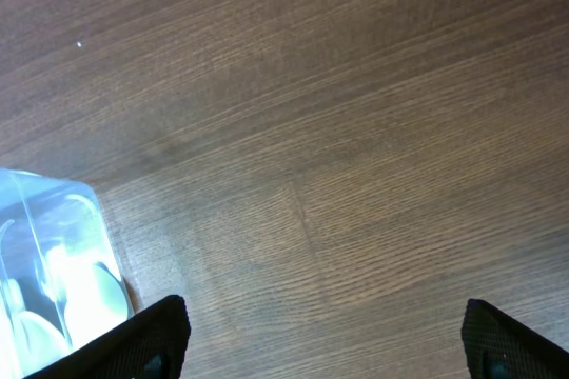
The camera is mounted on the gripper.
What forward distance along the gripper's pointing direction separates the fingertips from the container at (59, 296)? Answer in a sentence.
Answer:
Moving straight along its axis, the tool tip reaches the level of the container after 0.140 m.
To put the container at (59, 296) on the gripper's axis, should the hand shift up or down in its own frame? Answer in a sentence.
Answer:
In gripper coordinates, the vertical direction toward the container at (59, 296) is down.
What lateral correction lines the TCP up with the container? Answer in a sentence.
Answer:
Compared with the fingertips, the container sits off to the side by 0.216 m to the left.
